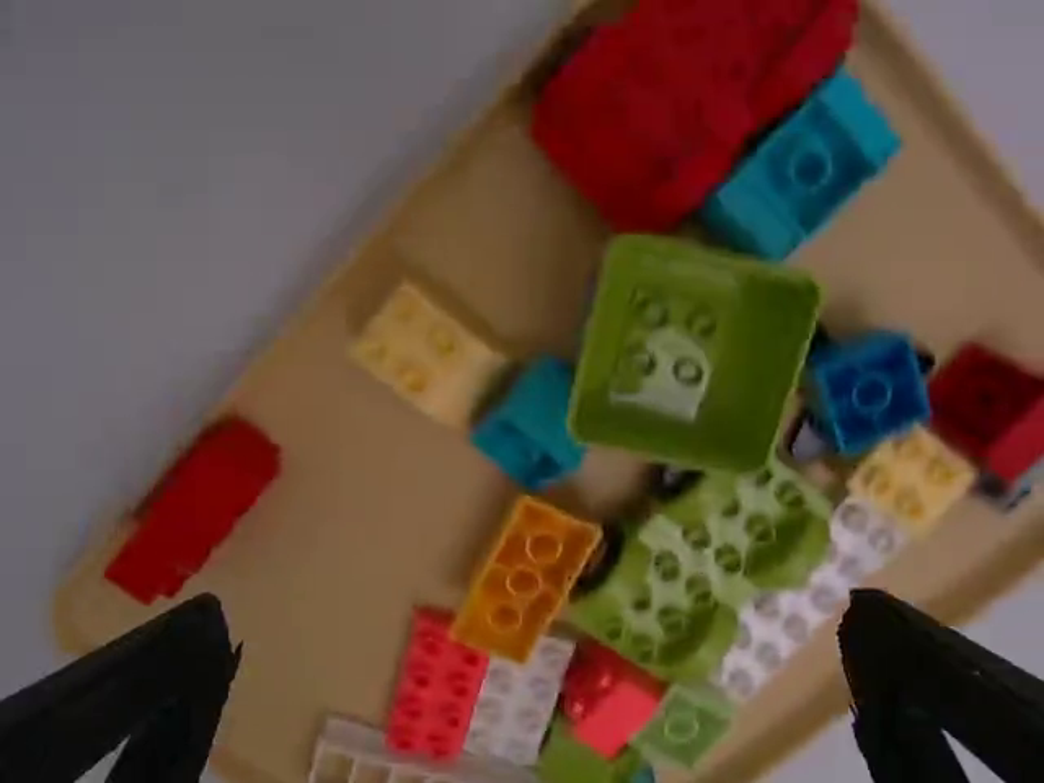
- The gripper's maximum opening is 2 centimetres. Is the yellow plastic toy-vehicle block @ [524, 583] too wide to go between the fingers?
= Yes.
- Could you work out how the red block @ [441, 677] must move to reach the yellow plastic toy-vehicle block @ [524, 583], in terms of the camera's left/right, up/down and forward/back? I need it in centimetres. Use signs: + is right and down and forward.
= [+3.4, -4.5, -2.3]
